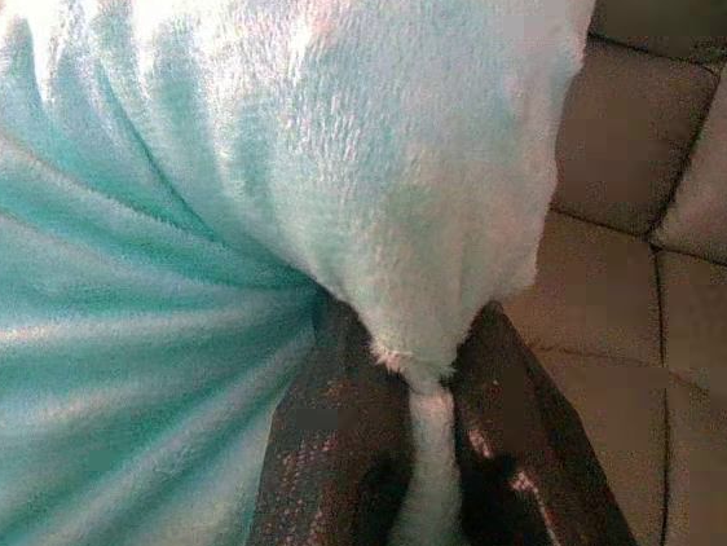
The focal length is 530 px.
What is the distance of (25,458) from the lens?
0.276 feet

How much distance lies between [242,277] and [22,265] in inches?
1.55

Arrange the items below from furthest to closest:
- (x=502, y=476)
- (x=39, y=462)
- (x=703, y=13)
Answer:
(x=703, y=13), (x=39, y=462), (x=502, y=476)

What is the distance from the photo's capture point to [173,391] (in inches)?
3.64

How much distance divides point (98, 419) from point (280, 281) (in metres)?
0.038

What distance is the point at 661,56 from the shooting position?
0.847 meters

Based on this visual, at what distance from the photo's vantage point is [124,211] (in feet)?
0.304

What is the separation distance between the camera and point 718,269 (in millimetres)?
828

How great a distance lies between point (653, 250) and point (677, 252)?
0.037 m

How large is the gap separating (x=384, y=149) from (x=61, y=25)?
7.0 cm

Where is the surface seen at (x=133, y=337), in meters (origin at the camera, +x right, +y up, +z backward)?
(-0.040, -0.011, -0.091)

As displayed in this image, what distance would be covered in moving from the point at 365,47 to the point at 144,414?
2.75 inches

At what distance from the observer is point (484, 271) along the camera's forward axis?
0.069m

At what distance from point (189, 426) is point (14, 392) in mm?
29

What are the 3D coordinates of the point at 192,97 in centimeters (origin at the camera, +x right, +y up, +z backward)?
(-2.6, 2.6, -7.7)

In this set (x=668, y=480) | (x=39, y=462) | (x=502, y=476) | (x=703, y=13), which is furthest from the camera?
(x=703, y=13)

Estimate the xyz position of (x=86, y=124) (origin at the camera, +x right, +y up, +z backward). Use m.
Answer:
(-0.049, 0.026, -0.091)

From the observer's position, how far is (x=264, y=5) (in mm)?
69

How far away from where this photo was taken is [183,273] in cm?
9.4

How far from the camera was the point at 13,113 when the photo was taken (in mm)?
98

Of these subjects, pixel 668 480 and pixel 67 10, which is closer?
pixel 67 10

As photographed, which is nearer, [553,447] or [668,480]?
[553,447]

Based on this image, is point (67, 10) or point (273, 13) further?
point (67, 10)
